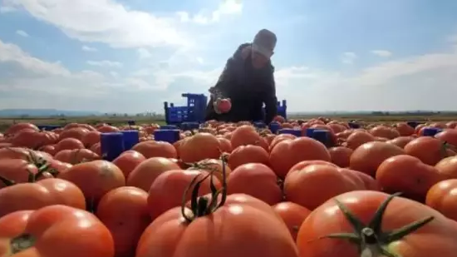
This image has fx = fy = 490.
Which one is deeper in the image, the spot at (257, 255) or the dark jacket located at (244, 91)? The dark jacket located at (244, 91).
Which one is deeper in the image, the blue plastic crate located at (187, 110) or the spot at (206, 254)? The blue plastic crate located at (187, 110).
Find the distance between the spot at (369, 251) and the spot at (173, 246). [m] 0.464 m.
The blue plastic crate located at (187, 110) from the dark jacket located at (244, 91), distance? [m] 0.476 m.
camera to the spot at (173, 246) distance pls
[m] 1.173 m.
Along the viewing direction, how far away is the spot at (369, 251)? [m] 1.166 m.
Could you tell me how far apart the spot at (257, 255) and the spot at (206, 254) really are? [m] 0.121 m.
